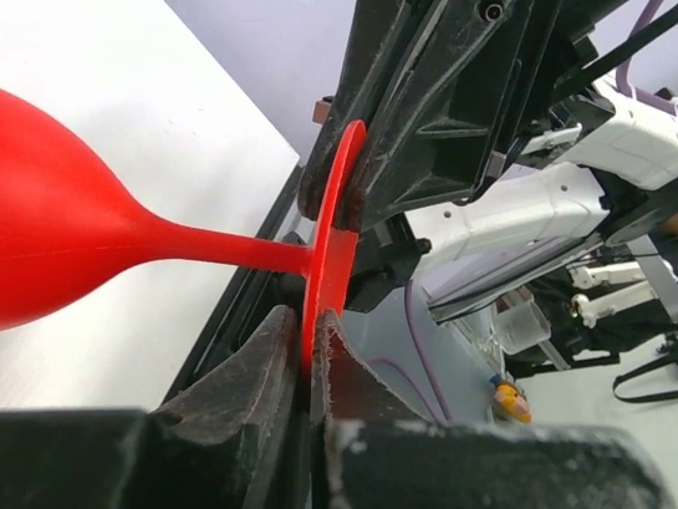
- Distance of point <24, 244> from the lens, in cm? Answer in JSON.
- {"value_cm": 12.9}
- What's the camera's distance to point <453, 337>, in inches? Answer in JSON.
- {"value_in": 33.6}
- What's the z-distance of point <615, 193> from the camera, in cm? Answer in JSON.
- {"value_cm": 49.3}
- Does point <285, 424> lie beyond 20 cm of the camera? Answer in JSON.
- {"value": false}
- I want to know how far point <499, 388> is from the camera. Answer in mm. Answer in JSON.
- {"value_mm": 854}
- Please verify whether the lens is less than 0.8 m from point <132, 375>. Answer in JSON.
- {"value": true}
